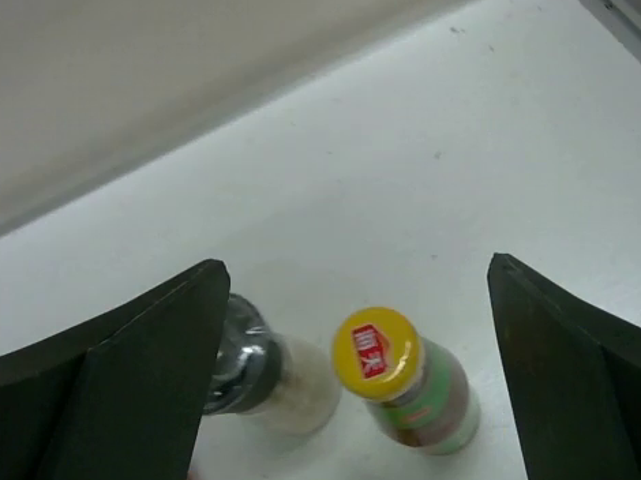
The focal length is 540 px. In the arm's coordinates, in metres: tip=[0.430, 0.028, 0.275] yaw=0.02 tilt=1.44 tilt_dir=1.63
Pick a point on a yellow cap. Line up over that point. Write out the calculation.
Yellow cap: at (377, 344)
Going straight down, the gripper lands at: (399, 326)
Offset right in the picture ≈ -0.008 m
Offset up in the picture ≈ -0.006 m
Picture right, in the arm's axes = (cos(yaw), sin(yaw)) = (cos(0.02), sin(0.02)) = (1.000, 0.020)
Picture up, in the arm's axes = (-sin(yaw), cos(yaw)) = (-0.020, 1.000)
Move = offset right × picture right + offset up × picture up = -0.008 × (1.000, 0.020) + (-0.006) × (-0.020, 1.000) = (-0.008, -0.006) m
New position = tip + move = (0.430, 0.028) + (-0.008, -0.006) = (0.422, 0.022) m
Distance to move = √((-0.008)² + (-0.006)²) = 0.010 m
Lined up to begin with (within 0.02 m)? 0.010 < 0.02, so yes
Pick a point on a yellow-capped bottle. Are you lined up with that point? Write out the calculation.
Yellow-capped bottle: at (413, 385)
Going straight down, the gripper lands at: (399, 326)
Offset right in the picture ≈ 0.002 m
Offset up in the picture ≈ -0.017 m
Picture right, in the arm's axes = (cos(yaw), sin(yaw)) = (cos(0.02), sin(0.02)) = (1.000, 0.020)
Picture up, in the arm's axes = (-sin(yaw), cos(yaw)) = (-0.020, 1.000)
Move = offset right × picture right + offset up × picture up = 0.002 × (1.000, 0.020) + (-0.017) × (-0.020, 1.000) = (0.002, -0.017) m
New position = tip + move = (0.430, 0.028) + (0.002, -0.017) = (0.432, 0.011) m
Distance to move = √(0.002² + (-0.017)²) = 0.017 m
Lined up (within 0.02 m)? 0.017 < 0.02, so yes
